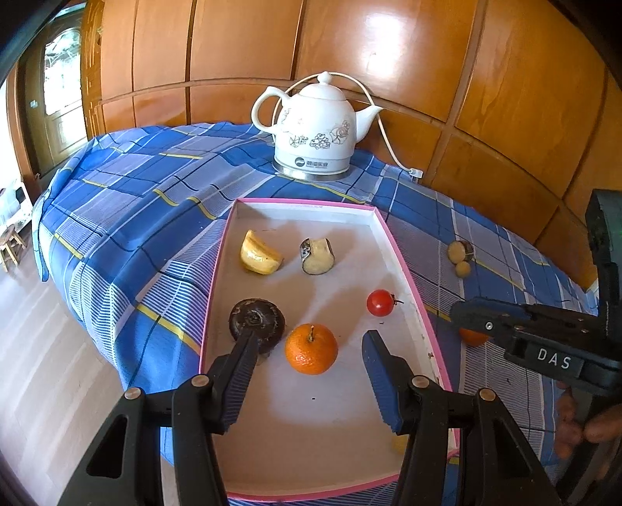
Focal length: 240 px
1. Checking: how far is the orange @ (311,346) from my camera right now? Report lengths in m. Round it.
Around 0.16 meters.
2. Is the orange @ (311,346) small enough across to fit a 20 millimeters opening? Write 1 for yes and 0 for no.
0
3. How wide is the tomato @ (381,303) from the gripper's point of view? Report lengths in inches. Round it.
Around 1 inch.
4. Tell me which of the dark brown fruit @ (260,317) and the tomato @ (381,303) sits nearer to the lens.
The dark brown fruit.
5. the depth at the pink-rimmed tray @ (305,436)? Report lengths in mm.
Around 145 millimeters.
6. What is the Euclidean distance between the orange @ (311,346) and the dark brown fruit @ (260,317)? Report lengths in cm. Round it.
Around 5 centimeters.
